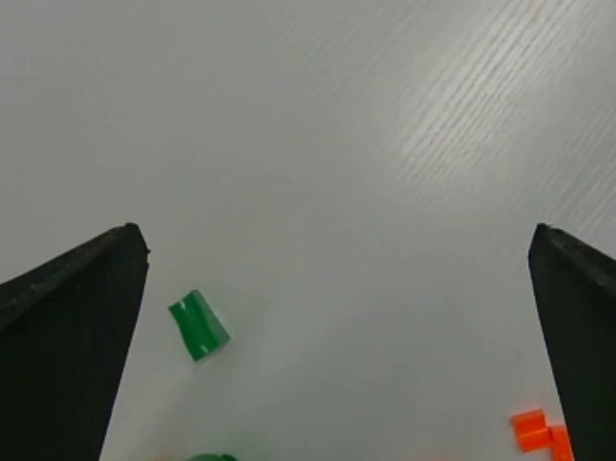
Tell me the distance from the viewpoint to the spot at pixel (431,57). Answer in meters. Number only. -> 0.344
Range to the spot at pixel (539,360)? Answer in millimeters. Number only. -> 338
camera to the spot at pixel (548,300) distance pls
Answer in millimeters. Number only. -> 135
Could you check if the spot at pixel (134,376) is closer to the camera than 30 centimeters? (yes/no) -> no
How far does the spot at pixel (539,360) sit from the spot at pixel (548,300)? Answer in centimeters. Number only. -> 22.0
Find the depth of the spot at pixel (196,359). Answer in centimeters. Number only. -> 34.8
